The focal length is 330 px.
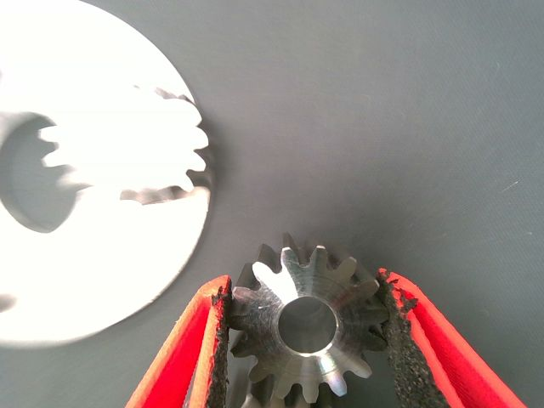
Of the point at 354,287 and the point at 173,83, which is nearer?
the point at 354,287

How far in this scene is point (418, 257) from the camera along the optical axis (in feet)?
0.462

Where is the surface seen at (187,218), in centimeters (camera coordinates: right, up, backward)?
(-3.8, -0.8, -13.6)

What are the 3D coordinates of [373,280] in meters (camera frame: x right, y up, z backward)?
(0.025, -0.021, -0.084)

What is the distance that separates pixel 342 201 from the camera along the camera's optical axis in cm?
14.1

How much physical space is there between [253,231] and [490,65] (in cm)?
12.3

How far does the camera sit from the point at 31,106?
13.5 cm

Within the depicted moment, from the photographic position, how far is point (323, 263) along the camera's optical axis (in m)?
0.084

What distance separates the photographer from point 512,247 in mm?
140

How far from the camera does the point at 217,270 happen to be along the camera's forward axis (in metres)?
0.143

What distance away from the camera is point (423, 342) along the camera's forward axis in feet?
0.233

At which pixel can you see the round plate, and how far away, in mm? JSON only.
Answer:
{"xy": [128, 281], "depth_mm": 138}

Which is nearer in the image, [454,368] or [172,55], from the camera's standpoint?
[454,368]

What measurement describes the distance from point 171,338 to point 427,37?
0.147 m

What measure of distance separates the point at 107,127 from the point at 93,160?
0.015m

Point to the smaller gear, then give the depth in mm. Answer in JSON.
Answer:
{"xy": [306, 326], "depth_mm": 84}

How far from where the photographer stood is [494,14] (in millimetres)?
135

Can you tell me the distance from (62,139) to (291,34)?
4.16 inches
